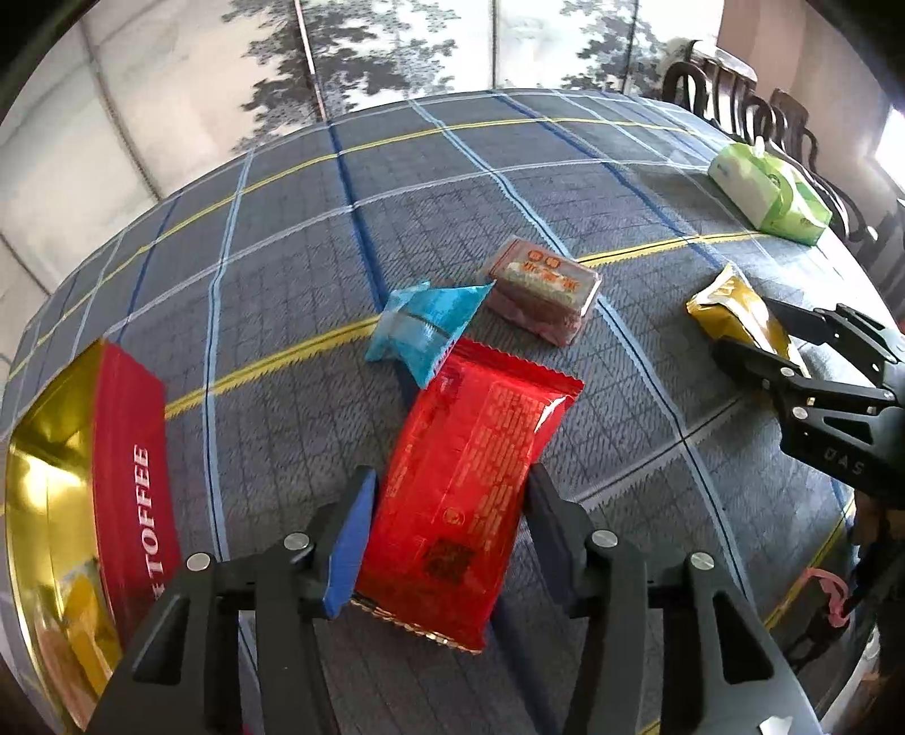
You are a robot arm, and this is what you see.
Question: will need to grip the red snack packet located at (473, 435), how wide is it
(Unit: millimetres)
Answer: 46

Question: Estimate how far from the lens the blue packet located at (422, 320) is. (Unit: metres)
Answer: 0.124

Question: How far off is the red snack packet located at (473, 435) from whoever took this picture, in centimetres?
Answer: 11.8

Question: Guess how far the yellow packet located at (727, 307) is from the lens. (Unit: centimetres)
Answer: 13.2

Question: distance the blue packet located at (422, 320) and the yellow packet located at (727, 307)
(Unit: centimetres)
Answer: 15.1

